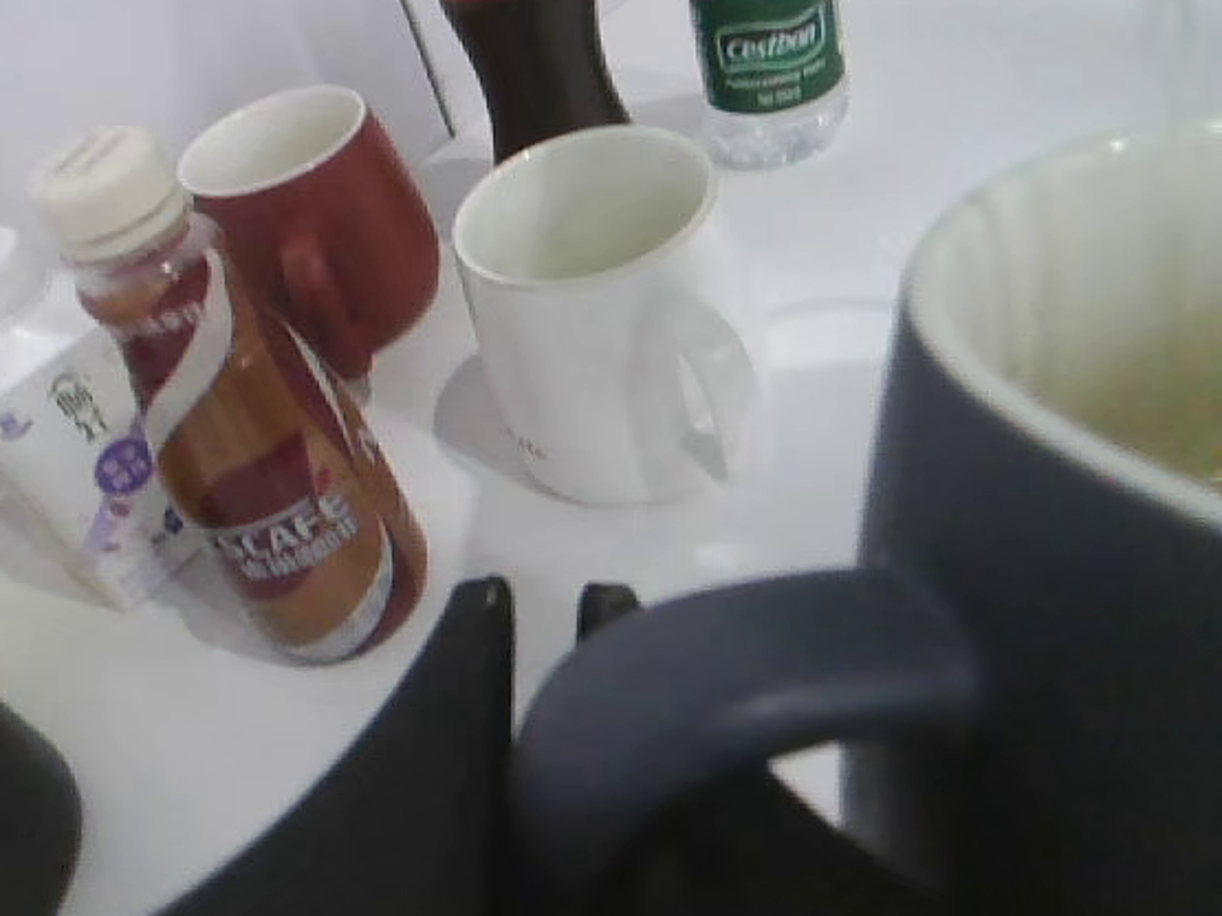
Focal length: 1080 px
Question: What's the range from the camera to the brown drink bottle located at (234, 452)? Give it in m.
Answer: That's 0.276 m.

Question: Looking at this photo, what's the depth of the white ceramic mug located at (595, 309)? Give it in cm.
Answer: The camera is 29.3 cm from the white ceramic mug located at (595, 309).

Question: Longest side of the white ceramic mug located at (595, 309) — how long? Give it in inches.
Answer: Around 4.7 in, longest side.

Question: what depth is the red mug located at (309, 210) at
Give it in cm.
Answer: 39.8 cm or so.

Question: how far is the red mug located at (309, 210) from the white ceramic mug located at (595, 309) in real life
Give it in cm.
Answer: ~15.0 cm

